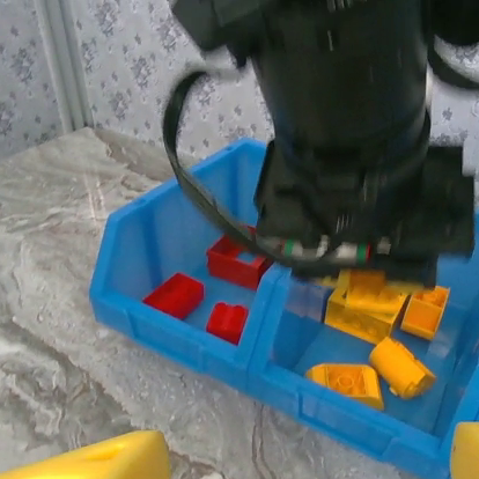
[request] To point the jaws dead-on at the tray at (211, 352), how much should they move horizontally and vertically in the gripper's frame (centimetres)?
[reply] Aligning the claw with the tray at (211, 352) in the end effector's frame takes 6.9 cm to the left and 12.0 cm down.
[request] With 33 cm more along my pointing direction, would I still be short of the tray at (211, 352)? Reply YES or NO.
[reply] NO
